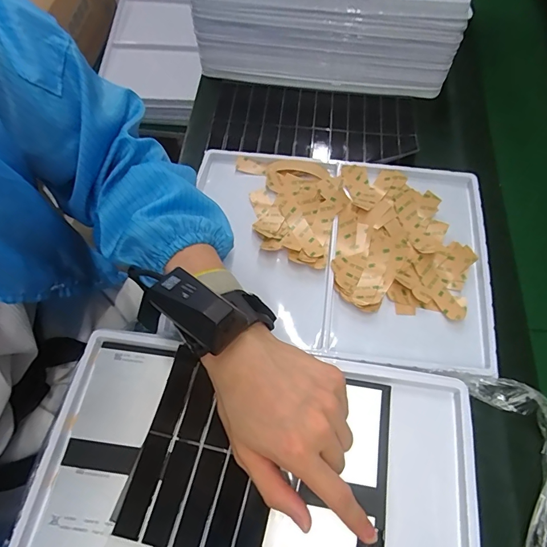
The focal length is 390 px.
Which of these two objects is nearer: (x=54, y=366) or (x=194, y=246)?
(x=194, y=246)

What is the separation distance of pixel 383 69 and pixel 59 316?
1.605ft

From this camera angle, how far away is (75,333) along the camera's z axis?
0.453m

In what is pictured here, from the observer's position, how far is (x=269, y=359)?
0.282 m

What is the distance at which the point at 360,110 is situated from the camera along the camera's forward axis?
1.837 feet

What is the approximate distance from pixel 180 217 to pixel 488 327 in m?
0.304

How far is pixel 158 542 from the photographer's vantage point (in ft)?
0.890

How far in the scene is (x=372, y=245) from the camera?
0.402m

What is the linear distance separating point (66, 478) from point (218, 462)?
0.113 m

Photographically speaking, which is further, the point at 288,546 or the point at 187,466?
the point at 187,466

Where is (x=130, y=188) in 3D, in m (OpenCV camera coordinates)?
(-0.120, -0.071, 0.338)

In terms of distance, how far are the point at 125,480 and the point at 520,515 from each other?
314 mm

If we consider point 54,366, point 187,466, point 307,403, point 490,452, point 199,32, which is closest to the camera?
point 307,403

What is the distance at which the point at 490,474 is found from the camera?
0.318m

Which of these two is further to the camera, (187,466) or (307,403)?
(187,466)

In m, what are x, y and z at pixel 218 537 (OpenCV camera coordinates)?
(-0.039, 0.186, 0.269)

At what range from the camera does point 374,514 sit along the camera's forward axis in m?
0.276

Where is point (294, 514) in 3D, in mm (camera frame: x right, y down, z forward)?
(14, 160, 252)

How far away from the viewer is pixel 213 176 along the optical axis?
48.4cm

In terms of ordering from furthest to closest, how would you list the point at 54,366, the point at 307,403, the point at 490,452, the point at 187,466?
the point at 54,366, the point at 490,452, the point at 187,466, the point at 307,403

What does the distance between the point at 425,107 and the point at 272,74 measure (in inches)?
8.39

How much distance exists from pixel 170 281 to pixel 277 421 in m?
0.122

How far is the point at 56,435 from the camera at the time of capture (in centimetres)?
30.9
